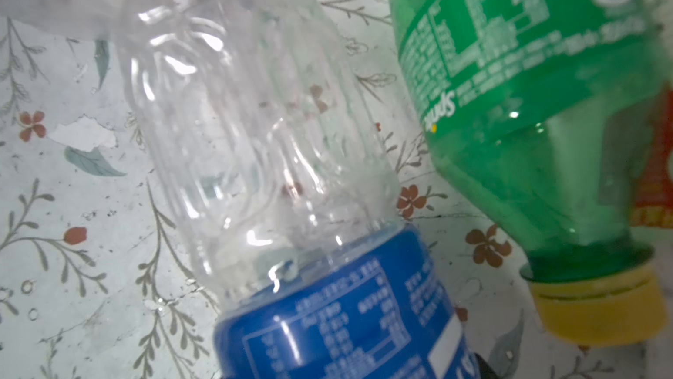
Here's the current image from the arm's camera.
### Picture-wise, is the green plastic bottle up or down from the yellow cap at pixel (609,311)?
up

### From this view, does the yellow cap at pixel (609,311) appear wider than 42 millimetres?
no

